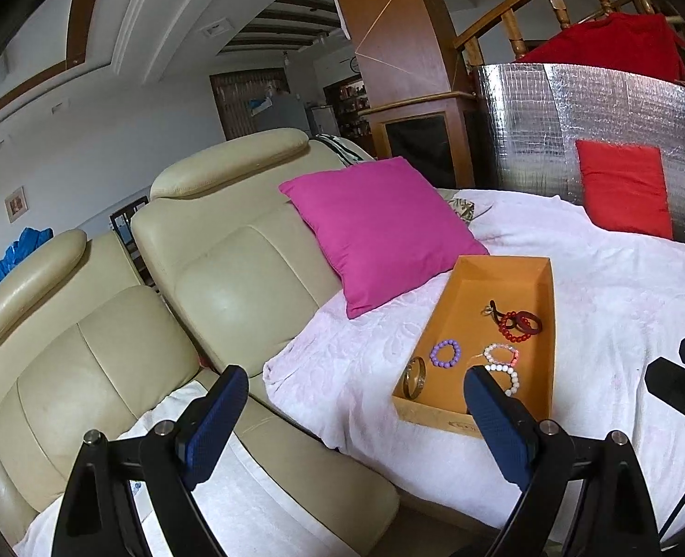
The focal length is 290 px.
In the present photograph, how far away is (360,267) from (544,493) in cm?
54.9

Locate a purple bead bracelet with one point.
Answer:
(445, 353)

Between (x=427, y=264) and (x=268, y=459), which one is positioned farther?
(x=427, y=264)

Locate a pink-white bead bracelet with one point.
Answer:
(500,355)

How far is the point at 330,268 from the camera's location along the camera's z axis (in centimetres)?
66.7

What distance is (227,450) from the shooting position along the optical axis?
1.186 feet

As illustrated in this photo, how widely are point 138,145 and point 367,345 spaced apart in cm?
417.2

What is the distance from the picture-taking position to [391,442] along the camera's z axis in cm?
35.1

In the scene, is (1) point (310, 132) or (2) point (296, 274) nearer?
(2) point (296, 274)

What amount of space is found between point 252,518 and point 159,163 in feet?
13.967

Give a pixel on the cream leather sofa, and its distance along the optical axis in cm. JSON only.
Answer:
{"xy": [205, 268], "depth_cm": 59.0}

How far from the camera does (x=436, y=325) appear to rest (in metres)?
0.453

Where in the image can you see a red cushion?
(625, 186)

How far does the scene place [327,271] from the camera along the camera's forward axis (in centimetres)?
66.2

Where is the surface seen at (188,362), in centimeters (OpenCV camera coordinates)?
(-37.9, 20.1, 60.2)

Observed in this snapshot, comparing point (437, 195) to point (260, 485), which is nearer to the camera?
point (260, 485)

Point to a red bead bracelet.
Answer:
[513,327]

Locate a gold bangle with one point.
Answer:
(414, 378)

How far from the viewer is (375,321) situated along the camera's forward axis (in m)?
0.563

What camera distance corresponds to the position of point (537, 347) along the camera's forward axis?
1.193 feet

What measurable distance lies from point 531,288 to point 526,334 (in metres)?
0.149

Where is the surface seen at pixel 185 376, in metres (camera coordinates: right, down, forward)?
(-0.379, 0.231, 0.583)

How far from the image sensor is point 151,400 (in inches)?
19.19
